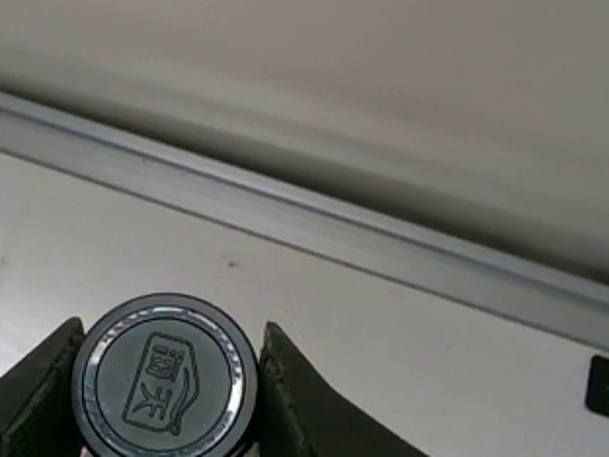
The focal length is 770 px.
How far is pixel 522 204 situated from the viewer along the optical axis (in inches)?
18.07

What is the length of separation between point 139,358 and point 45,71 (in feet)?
1.323

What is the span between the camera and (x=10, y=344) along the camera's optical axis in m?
0.406

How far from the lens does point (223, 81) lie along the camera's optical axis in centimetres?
43.7

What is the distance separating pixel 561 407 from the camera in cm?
43.3

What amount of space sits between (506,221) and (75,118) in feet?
0.920

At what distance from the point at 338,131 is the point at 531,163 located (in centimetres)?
10.6

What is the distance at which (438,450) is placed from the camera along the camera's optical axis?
0.413 meters

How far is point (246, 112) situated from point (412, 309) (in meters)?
0.150

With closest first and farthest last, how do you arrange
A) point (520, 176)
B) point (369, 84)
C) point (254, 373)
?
point (254, 373), point (369, 84), point (520, 176)

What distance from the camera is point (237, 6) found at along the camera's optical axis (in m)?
0.384

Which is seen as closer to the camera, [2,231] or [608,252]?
[2,231]

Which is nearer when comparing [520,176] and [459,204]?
[520,176]

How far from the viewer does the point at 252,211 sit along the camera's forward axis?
1.556ft

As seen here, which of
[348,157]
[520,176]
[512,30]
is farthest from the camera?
[348,157]

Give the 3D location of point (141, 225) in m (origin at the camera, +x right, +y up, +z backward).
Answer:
(-0.097, 0.002, -0.449)

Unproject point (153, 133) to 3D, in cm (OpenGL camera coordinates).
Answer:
(-10.1, 6.3, -50.4)

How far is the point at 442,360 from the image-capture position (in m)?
0.436

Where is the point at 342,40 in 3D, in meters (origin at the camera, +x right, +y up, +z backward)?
(0.018, 0.093, -0.387)

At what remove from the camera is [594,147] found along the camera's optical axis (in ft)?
1.327

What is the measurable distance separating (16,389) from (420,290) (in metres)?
0.369

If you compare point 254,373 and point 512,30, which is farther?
point 512,30

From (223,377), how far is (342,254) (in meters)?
0.349
